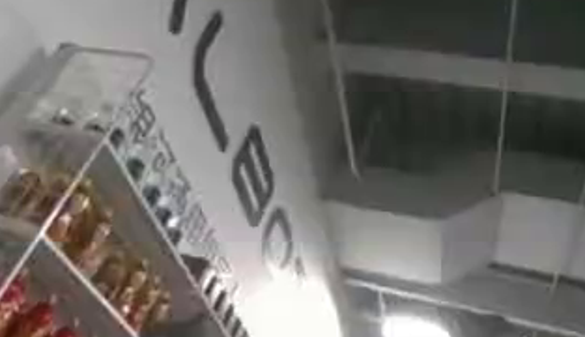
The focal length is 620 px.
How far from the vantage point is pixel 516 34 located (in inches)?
145.40

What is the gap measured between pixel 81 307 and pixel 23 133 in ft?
1.892

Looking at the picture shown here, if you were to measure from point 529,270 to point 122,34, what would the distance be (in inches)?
182.98

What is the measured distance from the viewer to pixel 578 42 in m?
3.535

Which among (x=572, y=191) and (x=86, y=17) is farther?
(x=572, y=191)

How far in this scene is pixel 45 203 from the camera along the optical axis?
1701 millimetres

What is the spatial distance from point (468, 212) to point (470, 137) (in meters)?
0.778

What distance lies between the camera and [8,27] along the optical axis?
70.18 inches

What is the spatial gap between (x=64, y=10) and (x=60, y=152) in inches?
20.08

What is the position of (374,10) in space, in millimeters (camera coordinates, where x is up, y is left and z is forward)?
(1050, -549, 4146)

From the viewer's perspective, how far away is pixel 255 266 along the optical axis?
406.1 cm

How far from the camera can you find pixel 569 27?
11.884 feet

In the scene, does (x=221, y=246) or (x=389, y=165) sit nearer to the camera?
(x=221, y=246)

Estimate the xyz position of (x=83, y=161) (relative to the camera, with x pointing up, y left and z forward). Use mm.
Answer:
(17, 580, 1720)

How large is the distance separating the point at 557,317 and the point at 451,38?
3128 millimetres

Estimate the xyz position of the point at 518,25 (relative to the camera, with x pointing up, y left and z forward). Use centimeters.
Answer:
(86.1, -136.7, 373.2)

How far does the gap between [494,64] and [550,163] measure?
1607mm

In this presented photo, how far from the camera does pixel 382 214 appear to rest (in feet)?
16.118

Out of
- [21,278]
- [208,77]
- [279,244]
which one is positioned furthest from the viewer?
[279,244]

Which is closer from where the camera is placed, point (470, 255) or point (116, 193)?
point (116, 193)

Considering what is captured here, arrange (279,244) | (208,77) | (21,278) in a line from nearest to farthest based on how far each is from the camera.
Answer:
1. (21,278)
2. (208,77)
3. (279,244)

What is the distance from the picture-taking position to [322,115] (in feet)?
15.651

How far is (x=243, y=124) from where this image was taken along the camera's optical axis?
11.376ft
